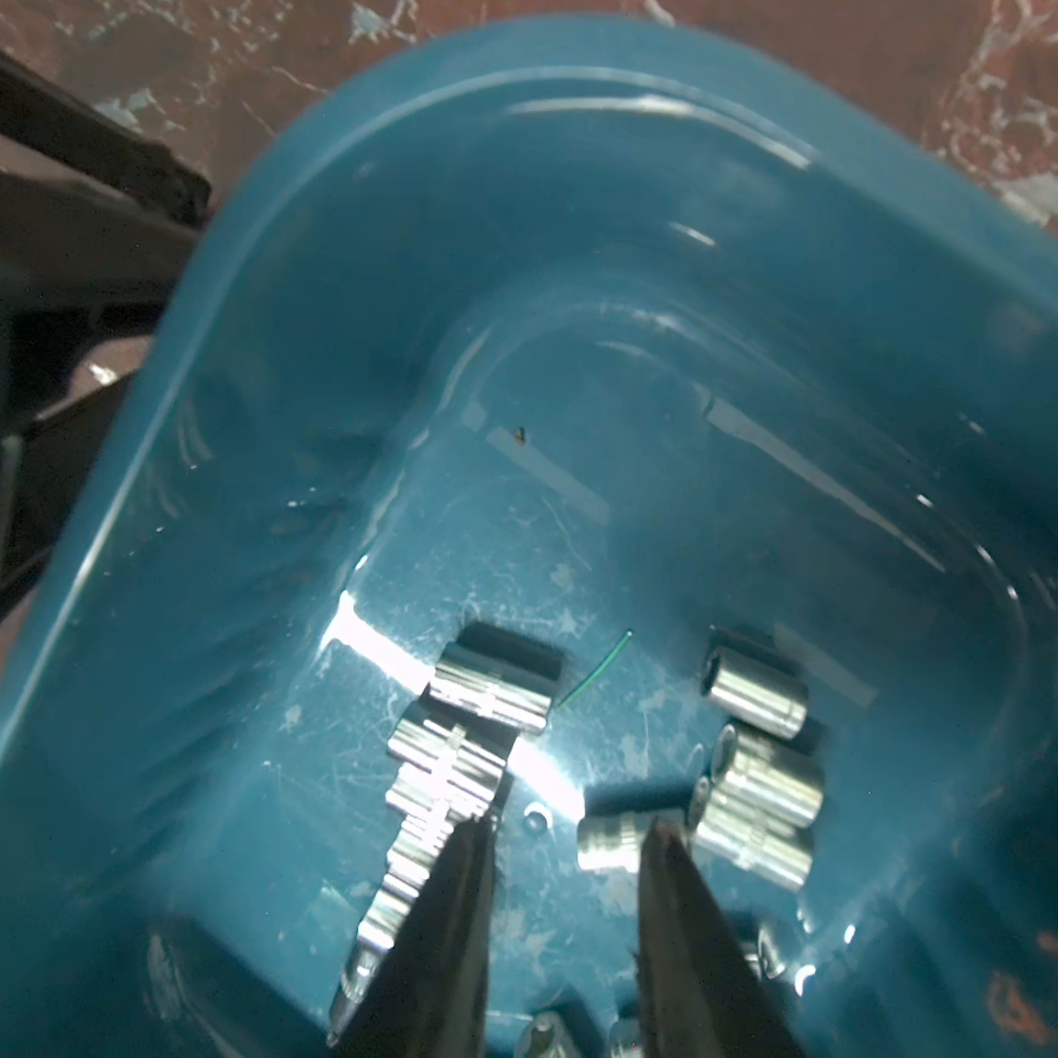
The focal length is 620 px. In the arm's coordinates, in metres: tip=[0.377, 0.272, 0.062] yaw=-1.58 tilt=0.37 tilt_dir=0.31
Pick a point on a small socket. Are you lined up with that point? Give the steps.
Small socket: at (606, 845)
Going straight down, the gripper lands at: (587, 716)
Gap right in the picture: about 0.005 m
Gap up in the picture: about -0.024 m
Picture right, in the arm's axes = (cos(yaw), sin(yaw)) = (cos(-1.58), sin(-1.58)) = (-0.009, -1.000)
Picture up, in the arm's axes = (-sin(yaw), cos(yaw)) = (1.000, -0.009)
Move = gap right * picture right + gap up * picture up = 0.005 * (-0.009, -1.000) + (-0.024) * (1.000, -0.009) = (-0.024, -0.005) m
Goal = tip + move = (0.377, 0.272) + (-0.024, -0.005) = (0.353, 0.267) m
Length of the move = sqrt((-0.024)^2 + (-0.005)^2) = 0.025 m
Lined up (within 0.02 m)? 0.025 >= 0.02, so no
